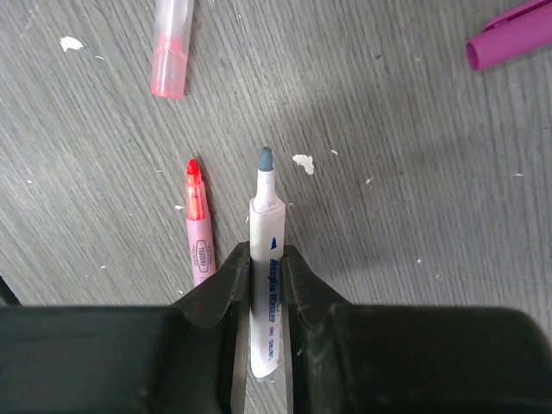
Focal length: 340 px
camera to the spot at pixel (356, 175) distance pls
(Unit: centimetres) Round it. 14cm
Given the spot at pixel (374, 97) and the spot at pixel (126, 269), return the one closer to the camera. the spot at pixel (374, 97)
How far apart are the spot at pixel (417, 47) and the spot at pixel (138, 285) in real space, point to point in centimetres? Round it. 17cm
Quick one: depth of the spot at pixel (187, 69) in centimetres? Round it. 13cm
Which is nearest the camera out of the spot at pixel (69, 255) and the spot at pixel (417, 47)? the spot at pixel (417, 47)
